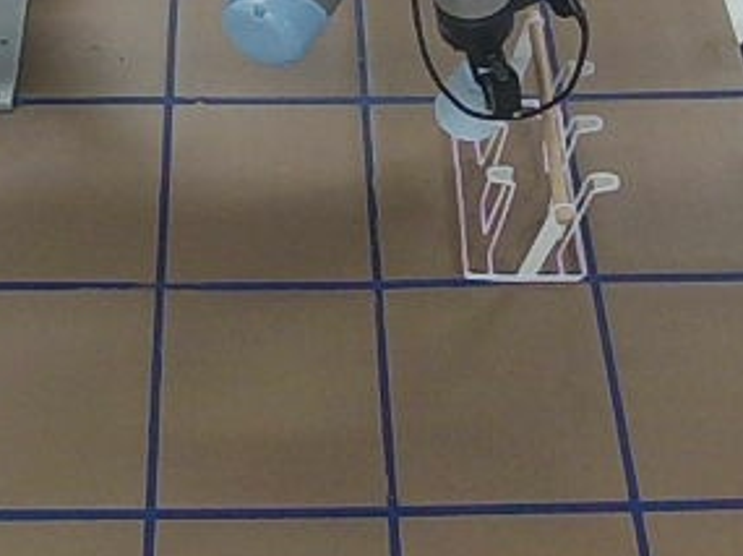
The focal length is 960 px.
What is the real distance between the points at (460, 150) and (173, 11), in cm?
40.7
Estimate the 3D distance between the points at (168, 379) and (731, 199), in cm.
67.1
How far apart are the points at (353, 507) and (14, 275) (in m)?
0.439
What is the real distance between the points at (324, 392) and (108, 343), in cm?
23.6
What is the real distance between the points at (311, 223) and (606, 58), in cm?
43.7
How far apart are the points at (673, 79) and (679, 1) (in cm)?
12.8
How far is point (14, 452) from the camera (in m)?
0.976
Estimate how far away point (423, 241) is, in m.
1.086
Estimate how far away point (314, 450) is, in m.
0.973
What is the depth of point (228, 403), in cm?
99.9
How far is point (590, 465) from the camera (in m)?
0.963
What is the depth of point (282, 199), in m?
1.115
